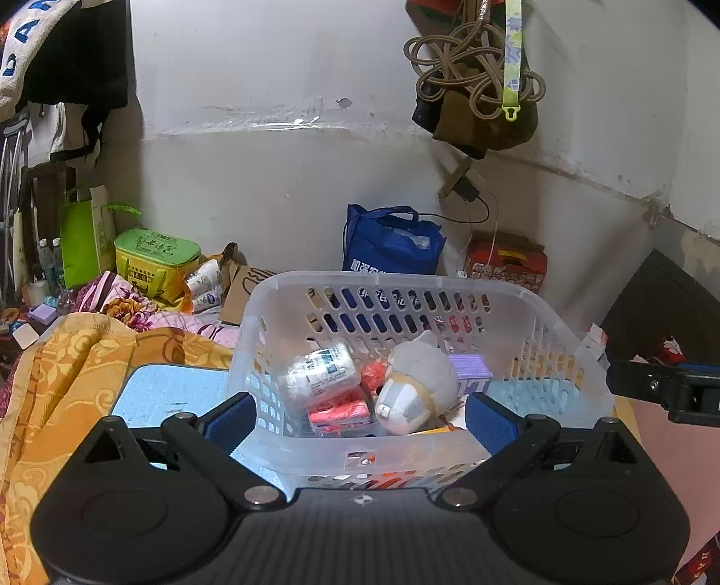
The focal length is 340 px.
distance from the surface at x=308, y=401 to the surface at x=554, y=76 is roughly 104.7 cm
distance from the surface at x=101, y=355 to the surface at x=490, y=222 is roughly 110.4 cm
distance from the surface at x=334, y=366 to the surface at x=565, y=183 is roughly 97.6 cm
The camera sees the surface at x=308, y=401 at a depth of 27.5 cm.
The range offset of the surface at x=565, y=183 beyond the surface at x=101, y=355 is 23.0 cm.
The camera sees the surface at x=334, y=366 at a depth of 27.4 cm.
Comparing the surface at x=554, y=76 with the surface at x=250, y=341, the nearer to the camera is the surface at x=250, y=341.
